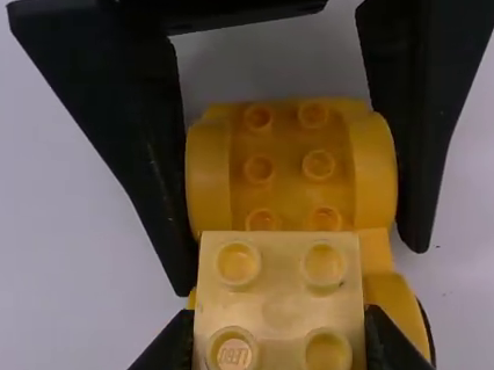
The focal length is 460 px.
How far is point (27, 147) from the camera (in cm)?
15.6
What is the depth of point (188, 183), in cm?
10.9
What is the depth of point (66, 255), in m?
0.14
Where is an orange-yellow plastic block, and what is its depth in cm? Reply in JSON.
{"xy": [280, 357], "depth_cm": 8.3}
